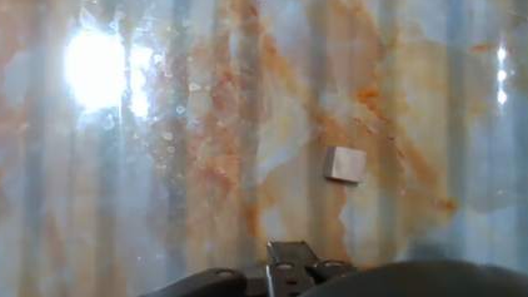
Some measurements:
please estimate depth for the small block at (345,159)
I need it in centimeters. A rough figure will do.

Around 35 centimeters.

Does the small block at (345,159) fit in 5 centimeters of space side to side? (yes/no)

Yes.

